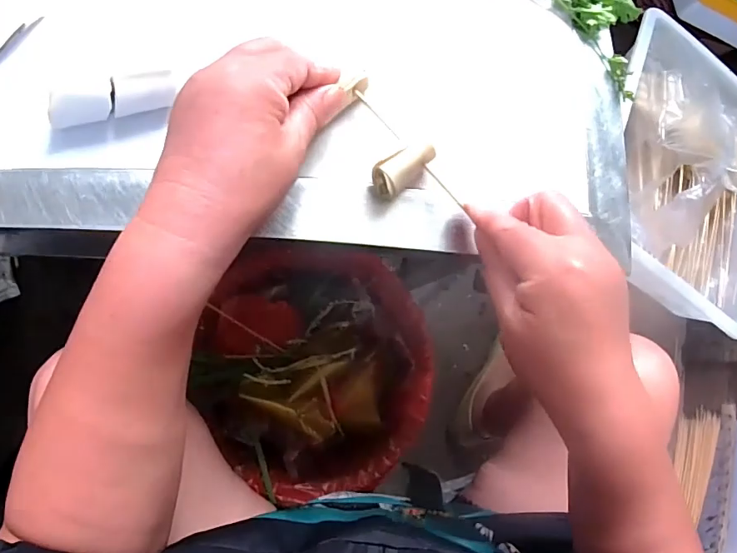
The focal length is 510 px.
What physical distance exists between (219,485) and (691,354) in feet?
3.08

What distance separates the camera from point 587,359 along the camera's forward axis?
0.23 metres

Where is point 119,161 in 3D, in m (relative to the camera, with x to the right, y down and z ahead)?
(-0.149, -0.071, 0.276)

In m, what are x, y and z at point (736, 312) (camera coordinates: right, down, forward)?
(0.431, 0.034, 0.488)

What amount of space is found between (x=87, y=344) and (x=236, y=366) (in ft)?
1.03

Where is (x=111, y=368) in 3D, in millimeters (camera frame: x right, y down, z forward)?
(-118, 40, 210)

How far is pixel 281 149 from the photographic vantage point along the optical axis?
23.2cm

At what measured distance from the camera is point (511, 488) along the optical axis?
42.8 cm

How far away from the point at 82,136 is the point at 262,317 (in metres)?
0.28

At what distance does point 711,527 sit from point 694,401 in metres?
0.31

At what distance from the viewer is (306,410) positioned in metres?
0.56

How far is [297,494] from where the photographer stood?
1.617ft

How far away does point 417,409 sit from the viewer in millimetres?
533

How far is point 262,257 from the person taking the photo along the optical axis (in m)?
0.53

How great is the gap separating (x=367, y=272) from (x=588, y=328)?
0.34 meters

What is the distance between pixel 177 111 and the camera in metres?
0.23

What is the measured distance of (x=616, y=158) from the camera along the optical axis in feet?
1.10
